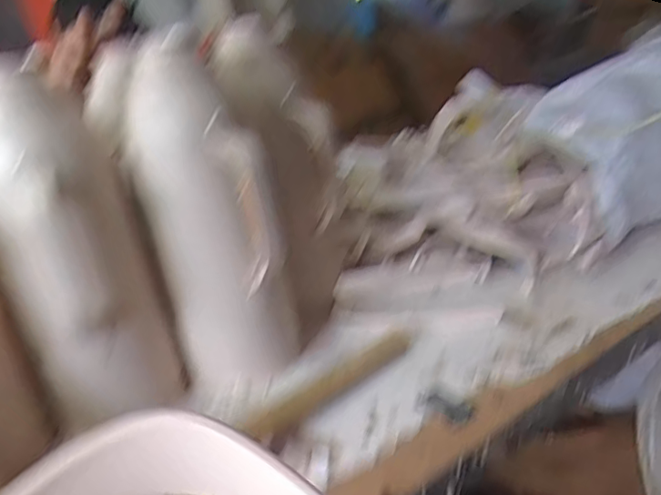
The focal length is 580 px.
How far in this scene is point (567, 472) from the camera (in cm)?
107.8

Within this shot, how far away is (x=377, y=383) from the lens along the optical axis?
57.9 centimetres

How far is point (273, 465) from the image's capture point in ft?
0.610

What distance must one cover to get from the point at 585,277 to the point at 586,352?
0.615 feet

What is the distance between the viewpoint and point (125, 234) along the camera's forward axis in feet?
1.859

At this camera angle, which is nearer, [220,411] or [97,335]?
[97,335]

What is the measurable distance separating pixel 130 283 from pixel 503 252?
0.489 meters

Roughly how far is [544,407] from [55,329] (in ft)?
1.496

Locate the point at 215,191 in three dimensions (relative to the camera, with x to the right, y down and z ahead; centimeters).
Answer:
(-10.7, -5.2, 54.1)

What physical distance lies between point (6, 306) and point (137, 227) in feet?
0.459

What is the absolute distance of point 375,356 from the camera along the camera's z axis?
0.609 meters

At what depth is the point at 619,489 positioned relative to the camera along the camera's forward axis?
1.076 meters

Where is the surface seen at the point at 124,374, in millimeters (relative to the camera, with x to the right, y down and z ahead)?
(-204, 126, 575)

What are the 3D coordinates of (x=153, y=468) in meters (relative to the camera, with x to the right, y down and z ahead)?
(-0.056, 0.069, 0.182)

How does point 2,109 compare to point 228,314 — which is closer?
point 2,109

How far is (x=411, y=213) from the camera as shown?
0.846m

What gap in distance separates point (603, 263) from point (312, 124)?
41.8 centimetres

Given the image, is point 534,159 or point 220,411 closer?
point 220,411

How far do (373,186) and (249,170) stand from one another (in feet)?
1.204

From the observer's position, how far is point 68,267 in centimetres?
49.4

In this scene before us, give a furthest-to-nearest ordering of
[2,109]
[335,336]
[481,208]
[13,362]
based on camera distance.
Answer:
1. [481,208]
2. [335,336]
3. [13,362]
4. [2,109]

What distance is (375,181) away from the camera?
2.833 feet

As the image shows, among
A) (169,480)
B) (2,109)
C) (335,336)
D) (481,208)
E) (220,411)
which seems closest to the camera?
(169,480)
